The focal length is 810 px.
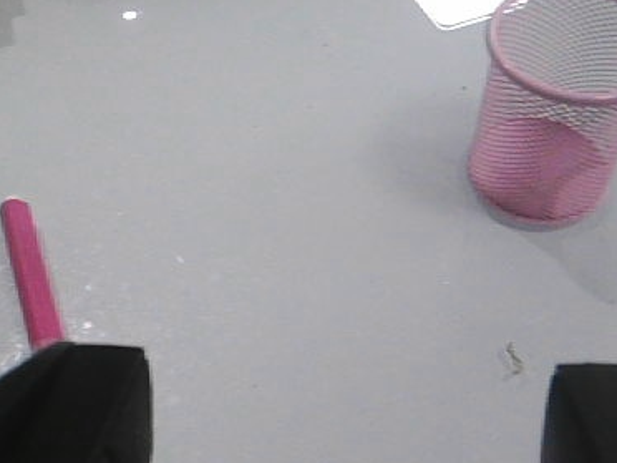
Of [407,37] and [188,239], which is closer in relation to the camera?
[188,239]

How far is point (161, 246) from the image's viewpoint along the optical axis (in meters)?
0.441

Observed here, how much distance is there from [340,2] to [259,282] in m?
0.238

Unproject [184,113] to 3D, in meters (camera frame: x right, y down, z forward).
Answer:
(-0.075, -0.072, 0.503)

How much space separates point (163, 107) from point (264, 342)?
0.590 feet

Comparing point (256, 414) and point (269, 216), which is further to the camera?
point (269, 216)

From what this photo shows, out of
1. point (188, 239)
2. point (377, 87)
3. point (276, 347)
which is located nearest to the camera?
point (276, 347)

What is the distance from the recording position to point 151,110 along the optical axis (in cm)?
50.6

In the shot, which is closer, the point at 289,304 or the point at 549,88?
the point at 549,88

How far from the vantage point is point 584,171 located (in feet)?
1.329

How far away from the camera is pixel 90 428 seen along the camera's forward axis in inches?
3.63

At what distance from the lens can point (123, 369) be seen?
104 mm

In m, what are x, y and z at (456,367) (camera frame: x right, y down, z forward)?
(0.072, 0.066, 0.391)

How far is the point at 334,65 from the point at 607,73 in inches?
7.01

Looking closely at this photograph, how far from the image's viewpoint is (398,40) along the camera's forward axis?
54.0cm

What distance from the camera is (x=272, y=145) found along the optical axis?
0.484 meters

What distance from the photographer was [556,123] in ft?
1.244

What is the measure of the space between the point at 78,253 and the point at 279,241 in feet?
0.347

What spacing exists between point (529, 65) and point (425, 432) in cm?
20.7

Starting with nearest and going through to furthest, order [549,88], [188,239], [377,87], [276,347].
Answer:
[549,88], [276,347], [188,239], [377,87]

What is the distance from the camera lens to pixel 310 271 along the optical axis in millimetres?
428

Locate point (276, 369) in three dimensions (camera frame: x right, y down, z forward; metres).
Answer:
(-0.015, 0.066, 0.394)

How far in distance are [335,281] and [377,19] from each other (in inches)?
8.55
